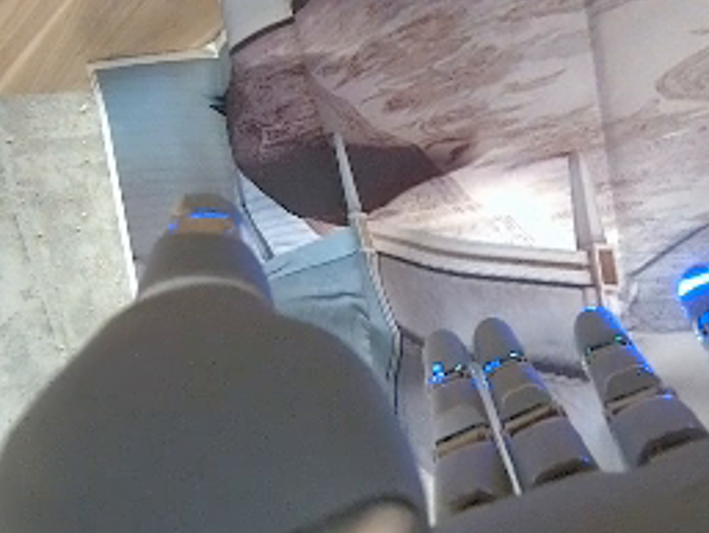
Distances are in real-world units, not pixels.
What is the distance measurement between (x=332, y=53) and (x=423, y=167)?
10.8 cm

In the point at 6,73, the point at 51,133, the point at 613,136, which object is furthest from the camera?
the point at 51,133

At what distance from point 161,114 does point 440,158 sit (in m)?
0.397

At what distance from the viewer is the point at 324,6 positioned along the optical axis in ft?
1.443

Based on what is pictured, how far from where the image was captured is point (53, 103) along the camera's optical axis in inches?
29.87

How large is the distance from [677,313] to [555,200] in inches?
3.46

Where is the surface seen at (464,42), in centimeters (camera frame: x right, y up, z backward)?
(6.5, 11.6, -35.7)

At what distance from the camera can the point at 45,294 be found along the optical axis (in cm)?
72.9

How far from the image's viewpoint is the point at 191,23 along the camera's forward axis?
0.635m

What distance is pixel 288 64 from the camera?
1.625ft

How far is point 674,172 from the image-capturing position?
0.309 m

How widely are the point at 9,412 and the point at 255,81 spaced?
438 mm

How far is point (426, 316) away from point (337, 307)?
15.6 centimetres

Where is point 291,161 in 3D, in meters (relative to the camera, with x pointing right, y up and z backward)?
(-0.050, 0.078, -0.525)

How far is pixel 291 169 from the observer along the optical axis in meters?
0.529

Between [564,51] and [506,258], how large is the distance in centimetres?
11.0

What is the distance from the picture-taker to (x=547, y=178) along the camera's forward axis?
346 mm

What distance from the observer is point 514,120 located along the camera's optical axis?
1.141ft

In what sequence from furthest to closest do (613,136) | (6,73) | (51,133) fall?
1. (51,133)
2. (6,73)
3. (613,136)

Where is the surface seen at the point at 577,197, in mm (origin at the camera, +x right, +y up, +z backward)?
(128, 35, -342)

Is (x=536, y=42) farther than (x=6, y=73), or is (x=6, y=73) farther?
(x=6, y=73)

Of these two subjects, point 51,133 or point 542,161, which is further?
point 51,133

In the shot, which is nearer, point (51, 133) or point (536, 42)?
point (536, 42)
